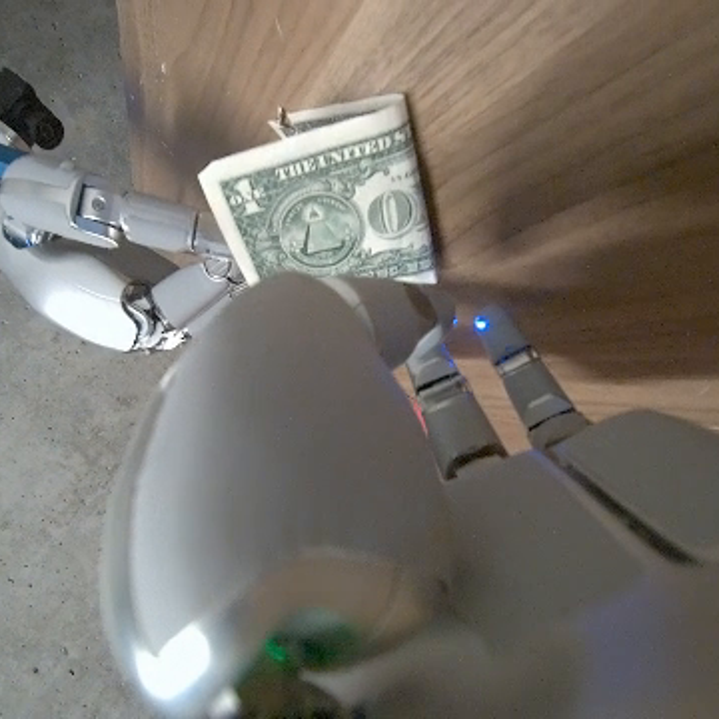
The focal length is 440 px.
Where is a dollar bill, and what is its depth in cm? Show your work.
Location: (314, 196)
Endpoints: (216, 217), (419, 187)
Span in the image = sqrt((419 - 216)^2 + (217 - 187)^2) = 205 px
Actual span ≈ 7.7 cm
Depth = focal length * actual span / span in the image = 440 * 7.7 / 205 = 16.5 cm
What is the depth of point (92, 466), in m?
0.820
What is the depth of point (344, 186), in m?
0.159
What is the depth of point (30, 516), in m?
0.783
